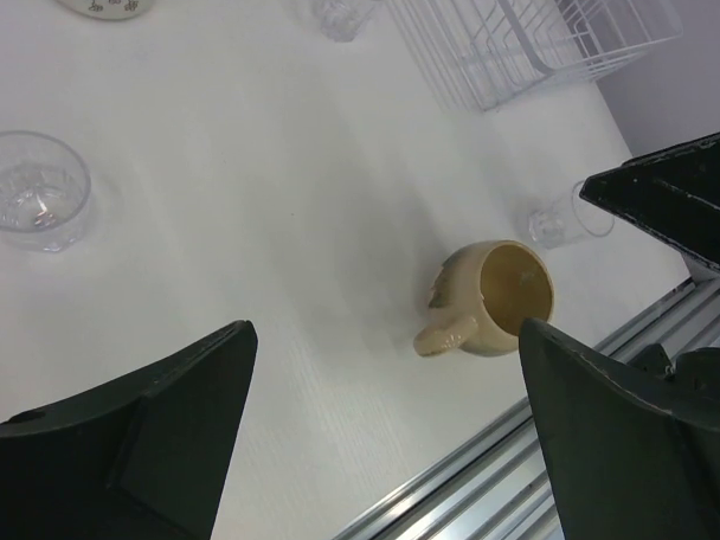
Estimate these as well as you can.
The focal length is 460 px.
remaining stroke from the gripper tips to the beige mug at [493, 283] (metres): 0.19
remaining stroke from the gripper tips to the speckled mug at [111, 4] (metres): 0.31
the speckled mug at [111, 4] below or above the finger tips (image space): above
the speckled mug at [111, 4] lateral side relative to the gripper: left
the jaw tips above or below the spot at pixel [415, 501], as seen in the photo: above
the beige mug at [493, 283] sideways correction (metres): right: 0.10
